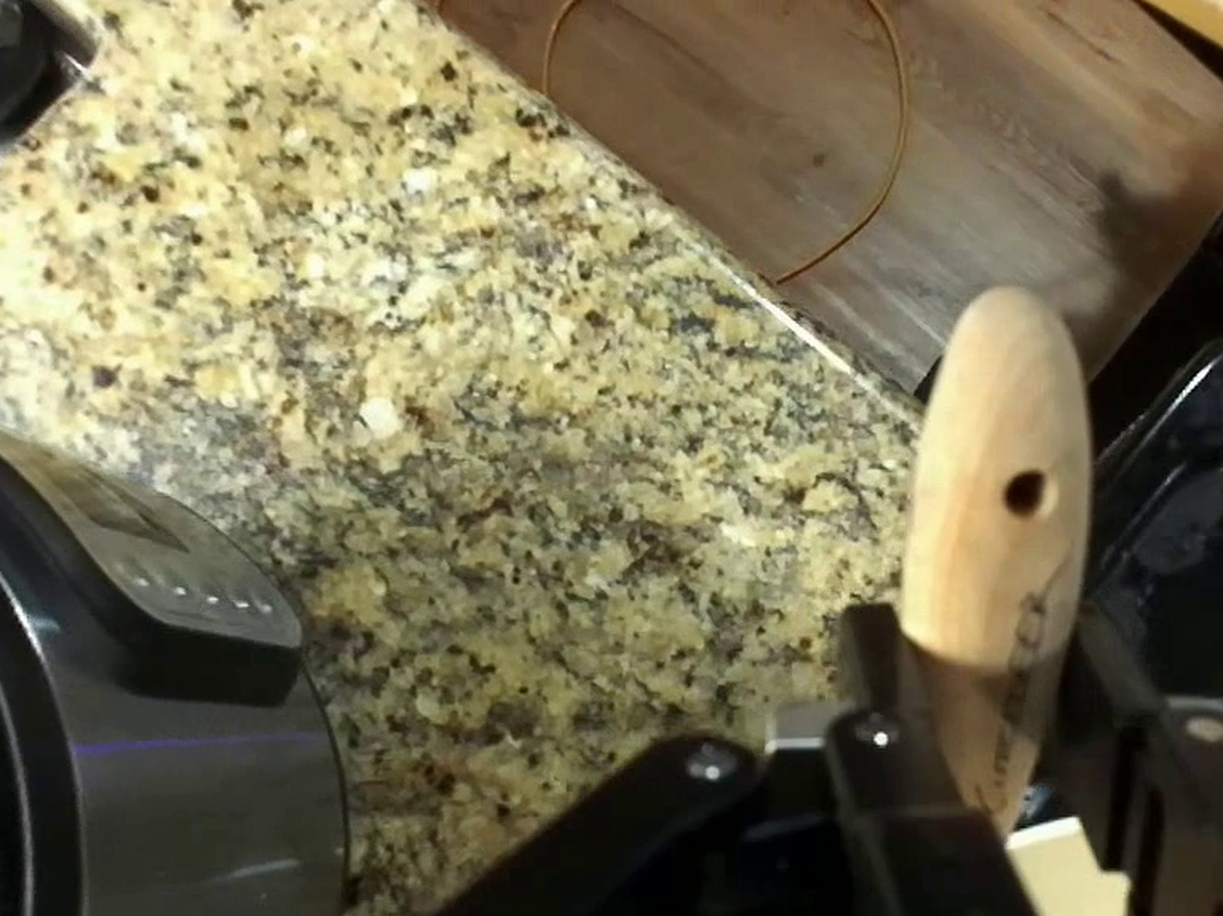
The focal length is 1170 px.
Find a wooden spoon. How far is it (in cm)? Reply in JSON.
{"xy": [979, 551], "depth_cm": 14.6}
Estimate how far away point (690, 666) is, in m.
0.413
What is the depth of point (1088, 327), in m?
1.311
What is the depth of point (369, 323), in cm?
43.4
